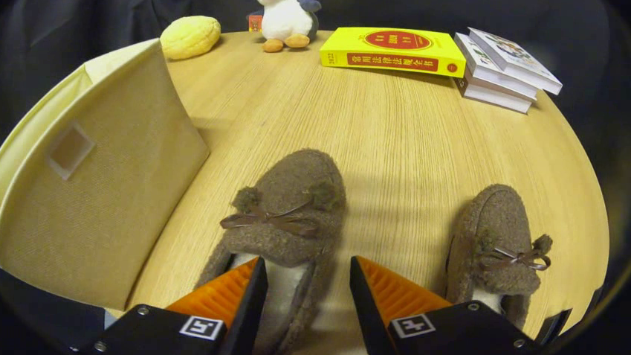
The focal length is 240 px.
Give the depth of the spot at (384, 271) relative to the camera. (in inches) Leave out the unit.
4.9
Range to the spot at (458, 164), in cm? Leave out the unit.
25.9
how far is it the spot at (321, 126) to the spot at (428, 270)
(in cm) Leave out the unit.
23.2
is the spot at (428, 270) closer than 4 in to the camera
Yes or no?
No
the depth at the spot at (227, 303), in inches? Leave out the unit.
3.6
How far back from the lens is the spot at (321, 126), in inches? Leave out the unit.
12.3
